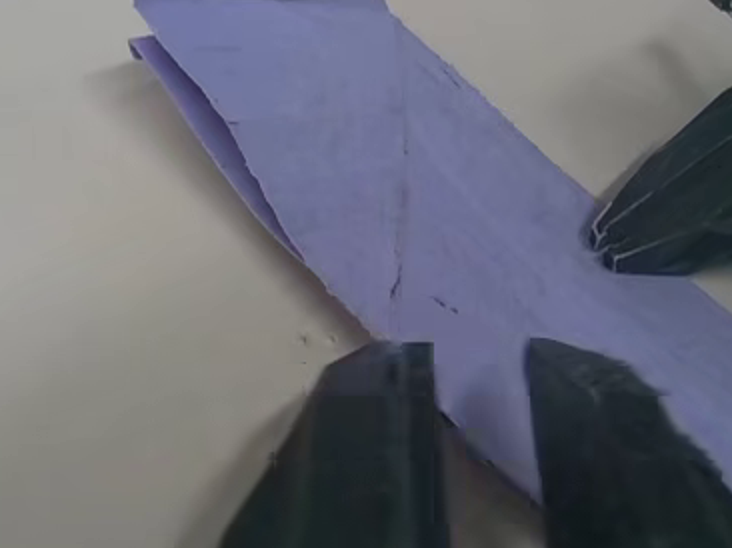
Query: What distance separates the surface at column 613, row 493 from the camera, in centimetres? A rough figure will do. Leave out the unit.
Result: 7
